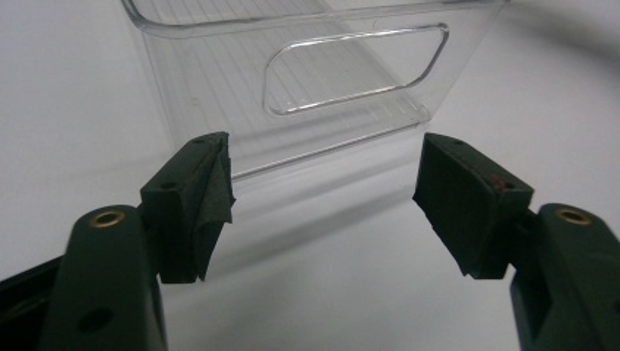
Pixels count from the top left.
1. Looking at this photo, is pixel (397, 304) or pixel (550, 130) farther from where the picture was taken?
pixel (550, 130)
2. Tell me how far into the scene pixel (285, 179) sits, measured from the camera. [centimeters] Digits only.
16.0
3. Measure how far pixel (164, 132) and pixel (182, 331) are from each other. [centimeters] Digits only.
9.8
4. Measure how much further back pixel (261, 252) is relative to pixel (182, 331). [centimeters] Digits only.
2.2
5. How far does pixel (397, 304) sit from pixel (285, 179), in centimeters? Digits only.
7.7
